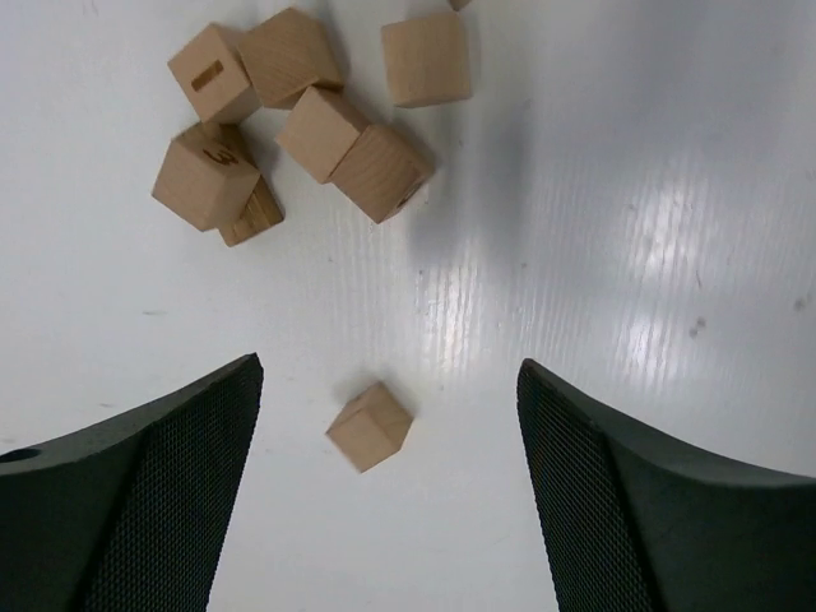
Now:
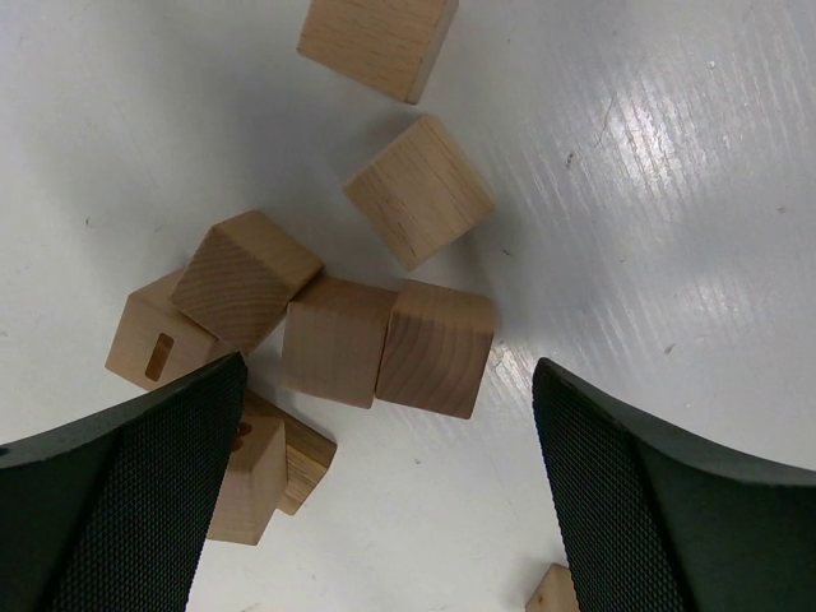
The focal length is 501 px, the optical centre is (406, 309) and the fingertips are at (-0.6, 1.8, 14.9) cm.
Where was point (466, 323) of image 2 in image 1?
[409, 157]
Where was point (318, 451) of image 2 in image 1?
[270, 211]
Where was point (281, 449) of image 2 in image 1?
[249, 188]
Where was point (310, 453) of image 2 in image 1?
[265, 208]
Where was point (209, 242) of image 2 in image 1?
[282, 16]
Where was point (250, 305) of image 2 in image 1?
[285, 73]
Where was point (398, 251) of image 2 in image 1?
[391, 86]
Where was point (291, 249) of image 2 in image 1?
[329, 58]
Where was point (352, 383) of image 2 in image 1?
[320, 160]
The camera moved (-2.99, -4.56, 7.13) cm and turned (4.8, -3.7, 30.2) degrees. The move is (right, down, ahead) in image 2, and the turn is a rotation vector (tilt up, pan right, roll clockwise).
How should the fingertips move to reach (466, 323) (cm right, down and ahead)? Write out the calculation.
Same point in image 1: (409, 157)
Lens distortion: small
Without the rotation = (409, 157) rotated by (-4.8, 3.7, -30.2) degrees = (375, 211)
Shift in y = 211 - 323 = -112 px
Pixels from centre = 211 - 309 = -98 px
Depth = (focal length · move down - pixels from centre · move ahead) / shift = (501 · (-4.56) - (-98) · 7.13) / (-112) = (-2284.56 - (-698.74)) / (-112) = -1585.82 / (-112) = 14.2 cm
Right of the camera = (x - centre x) · depth / focal length = (466 - 406) · 14.2 / 501 = 1.7 cm
Down from the camera = (y - centre y) · depth / focal length = (323 - 309) · 14.2 / 501 = 0.4 cm
From the fingertips = (right, down, depth) - fingertips = (1.7, 0.4, 14.2) - (-0.6, 1.8, 14.9) = (2.3, -1.4, -0.7) cm
Is that point where the fingertips would close? maybe
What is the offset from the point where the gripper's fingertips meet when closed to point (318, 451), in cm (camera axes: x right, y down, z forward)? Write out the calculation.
Same point in image 1: (270, 211)
Lens distortion: small
Without the rotation = (270, 211) rotated by (-4.8, 3.7, -30.2) degrees = (284, 325)
Shift in y = 325 - 451 = -126 px
Pixels from centre = 325 - 309 = 16 px
Depth = (focal length · move down - pixels from centre · move ahead) / shift = (501 · (-4.56) - 16 · 7.13) / (-126) = (-2284.56 - 114.08) / (-126) = -2398.64 / (-126) = 19.0 cm
Right of the camera = (x - centre x) · depth / focal length = (318 - 406) · 19.0 / 501 = -3.3 cm
Down from the camera = (y - centre y) · depth / focal length = (451 - 309) · 19.0 / 501 = 5.4 cm
From the fingertips = (right, down, depth) - fingertips = (-3.3, 5.4, 19.0) - (-0.6, 1.8, 14.9) = (-2.7, 3.6, 4.1) cm
Is that point where the fingertips would close? no
